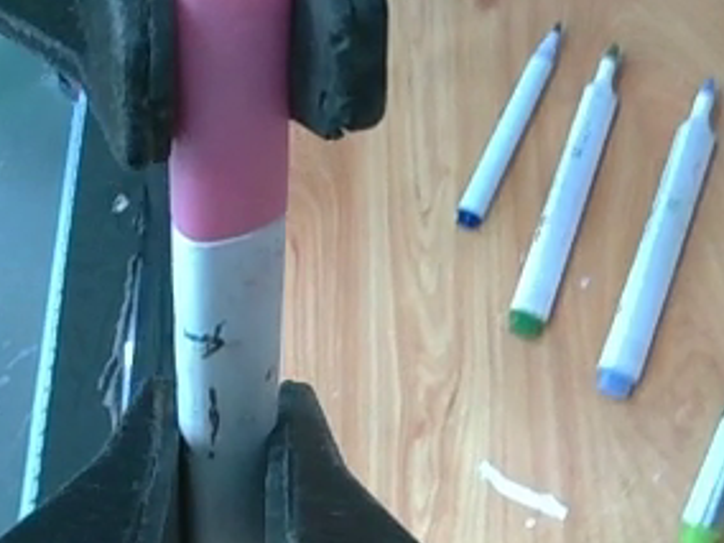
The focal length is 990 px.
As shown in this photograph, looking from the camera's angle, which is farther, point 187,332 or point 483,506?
point 483,506

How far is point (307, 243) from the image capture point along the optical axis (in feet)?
1.377

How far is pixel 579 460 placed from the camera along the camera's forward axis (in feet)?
1.045

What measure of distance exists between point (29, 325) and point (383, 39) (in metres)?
0.450

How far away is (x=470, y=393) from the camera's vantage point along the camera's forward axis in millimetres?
349

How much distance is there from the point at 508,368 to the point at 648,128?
0.096 meters

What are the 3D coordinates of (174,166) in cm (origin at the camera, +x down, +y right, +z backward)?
(-1.0, -1.8, -9.7)

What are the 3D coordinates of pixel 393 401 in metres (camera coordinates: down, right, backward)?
(0.047, 0.011, -0.365)

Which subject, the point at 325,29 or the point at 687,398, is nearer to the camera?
the point at 325,29

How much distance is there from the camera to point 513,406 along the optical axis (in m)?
0.338

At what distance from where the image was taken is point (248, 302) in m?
0.106

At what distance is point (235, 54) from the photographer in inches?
3.44

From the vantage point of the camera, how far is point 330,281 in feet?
1.326

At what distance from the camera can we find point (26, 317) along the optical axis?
50.4 centimetres

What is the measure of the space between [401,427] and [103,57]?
0.907 ft

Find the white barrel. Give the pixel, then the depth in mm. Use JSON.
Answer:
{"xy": [228, 322], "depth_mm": 106}
